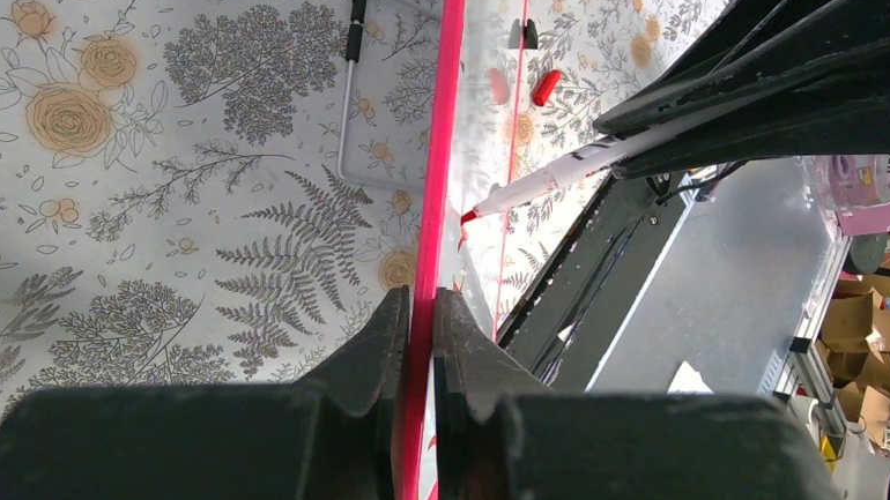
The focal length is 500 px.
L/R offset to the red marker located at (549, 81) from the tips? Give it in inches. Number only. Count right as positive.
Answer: +4.5
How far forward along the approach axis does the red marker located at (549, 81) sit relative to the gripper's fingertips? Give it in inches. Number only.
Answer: 13.7
